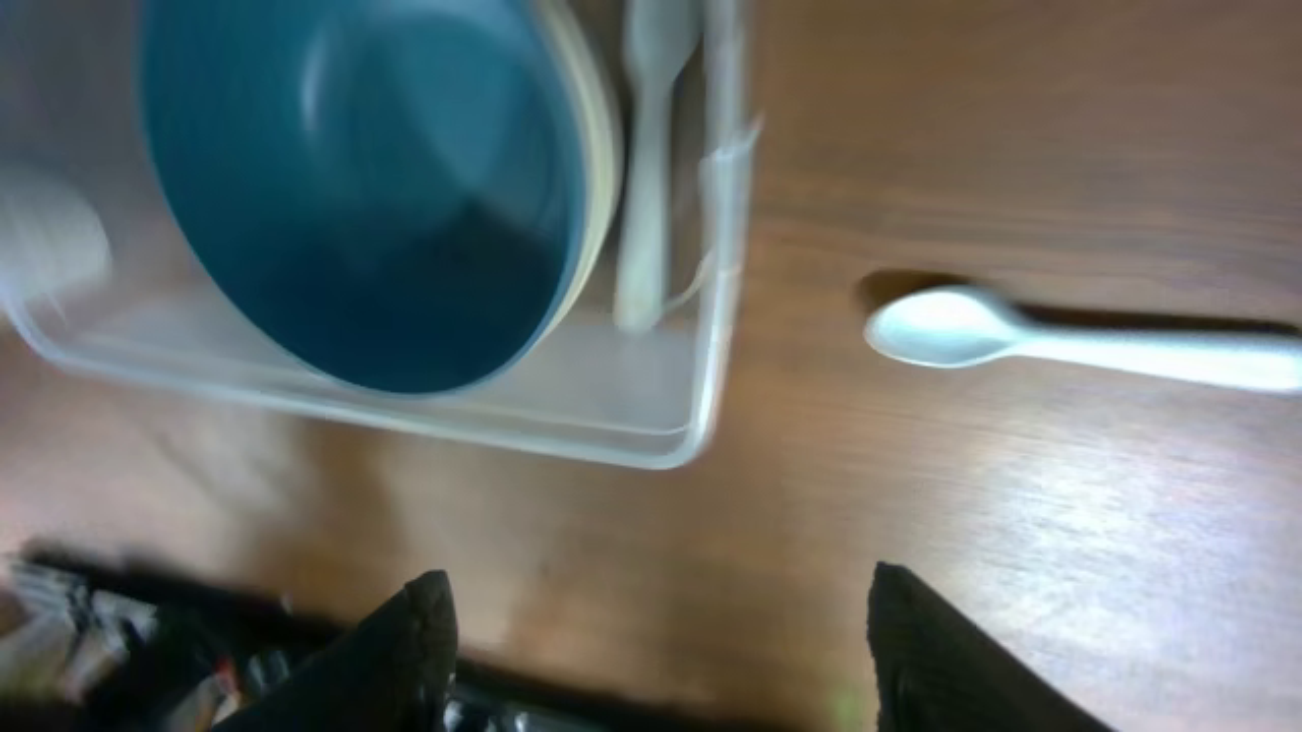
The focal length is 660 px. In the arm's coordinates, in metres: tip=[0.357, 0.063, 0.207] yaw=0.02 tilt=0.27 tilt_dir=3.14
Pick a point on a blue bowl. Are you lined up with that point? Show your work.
Blue bowl: at (363, 133)
Where the gripper would land: (781, 247)
Gap right in the image ≈ -0.183 m
Gap up in the image ≈ 0.045 m
Image right, in the arm's axes = (cos(yaw), sin(yaw)) = (cos(0.02), sin(0.02)) = (1.000, 0.020)
Image up, in the arm's axes = (-sin(yaw), cos(yaw)) = (-0.020, 1.000)
Move = gap right × image right + gap up × image up = -0.183 × (1.000, 0.020) + 0.045 × (-0.020, 1.000) = (-0.184, 0.041) m
Target = tip + move = (0.357, 0.063) + (-0.184, 0.041) = (0.173, 0.104) m
Distance to move = √((-0.184)² + 0.041²) = 0.189 m
Lined up (within 0.02 m)? 0.189 ≥ 0.02, so no
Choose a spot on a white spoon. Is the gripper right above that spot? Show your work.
White spoon: at (947, 328)
Where the gripper would land: (781, 247)
Gap right in the image ≈ 0.071 m
Gap up in the image ≈ -0.028 m
Image right, in the arm's axes = (cos(yaw), sin(yaw)) = (cos(0.02), sin(0.02)) = (1.000, 0.020)
Image up, in the arm's axes = (-sin(yaw), cos(yaw)) = (-0.020, 1.000)
Move = gap right × image right + gap up × image up = 0.071 × (1.000, 0.020) + (-0.028) × (-0.020, 1.000) = (0.072, -0.027) m
Target = tip + move = (0.357, 0.063) + (0.072, -0.027) = (0.429, 0.036) m
Distance to move = √(0.072² + (-0.027)²) = 0.077 m
Lined up (within 0.02 m)? 0.077 ≥ 0.02, so no
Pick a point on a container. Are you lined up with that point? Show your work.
Container: at (119, 312)
Where the gripper would land: (781, 247)
Gap right in the image ≈ -0.343 m
Gap up in the image ≈ -0.049 m
Image right, in the arm's axes = (cos(yaw), sin(yaw)) = (cos(0.02), sin(0.02)) = (1.000, 0.020)
Image up, in the arm's axes = (-sin(yaw), cos(yaw)) = (-0.020, 1.000)
Move = gap right × image right + gap up × image up = -0.343 × (1.000, 0.020) + (-0.049) × (-0.020, 1.000) = (-0.342, -0.056) m
Target = tip + move = (0.357, 0.063) + (-0.342, -0.056) = (0.015, 0.007) m
Distance to move = √((-0.342)² + (-0.056)²) = 0.347 m
Lined up (within 0.02 m)? 0.347 ≥ 0.02, so no
